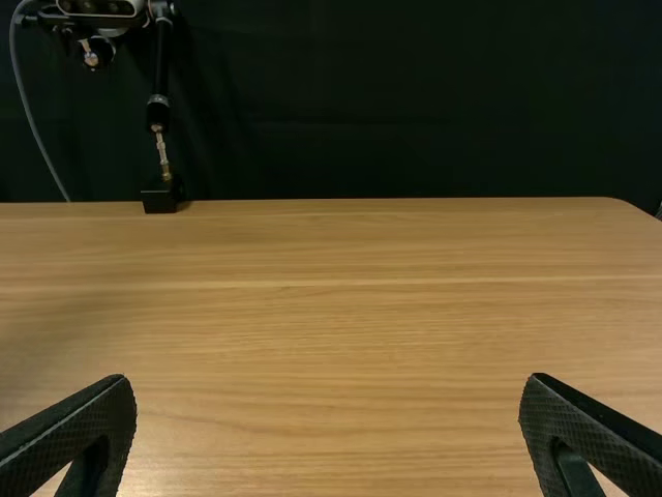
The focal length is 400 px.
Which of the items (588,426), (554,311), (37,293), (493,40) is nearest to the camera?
(588,426)

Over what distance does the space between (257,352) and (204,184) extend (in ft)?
1.681

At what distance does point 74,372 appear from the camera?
31.5cm

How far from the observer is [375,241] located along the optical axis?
505 millimetres

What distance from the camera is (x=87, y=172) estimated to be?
71.6 cm

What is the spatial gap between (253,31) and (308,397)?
58.6 centimetres

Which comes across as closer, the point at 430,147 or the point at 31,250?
the point at 31,250

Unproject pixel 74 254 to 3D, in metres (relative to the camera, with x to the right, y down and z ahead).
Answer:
(-0.300, 0.005, 0.480)

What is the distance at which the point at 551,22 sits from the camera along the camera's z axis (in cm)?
62.3

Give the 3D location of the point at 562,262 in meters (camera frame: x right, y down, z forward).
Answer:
(0.274, 0.014, 0.458)

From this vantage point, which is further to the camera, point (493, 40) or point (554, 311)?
point (493, 40)

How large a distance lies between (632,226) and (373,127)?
0.415m

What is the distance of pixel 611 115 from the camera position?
0.685 meters

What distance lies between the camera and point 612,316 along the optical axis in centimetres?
37.2

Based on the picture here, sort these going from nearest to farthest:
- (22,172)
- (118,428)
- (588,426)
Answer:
(588,426)
(118,428)
(22,172)

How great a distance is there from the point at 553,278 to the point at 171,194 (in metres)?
0.505

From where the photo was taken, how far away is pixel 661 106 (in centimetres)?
67.6

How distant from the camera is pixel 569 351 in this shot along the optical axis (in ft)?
1.091

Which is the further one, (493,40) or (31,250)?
(493,40)

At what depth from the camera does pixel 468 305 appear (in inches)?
15.27

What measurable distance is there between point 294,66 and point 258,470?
1.998ft

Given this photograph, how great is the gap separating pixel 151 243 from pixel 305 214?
0.209 meters

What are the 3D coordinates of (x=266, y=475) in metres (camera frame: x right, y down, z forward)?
(-0.035, 0.137, 0.241)
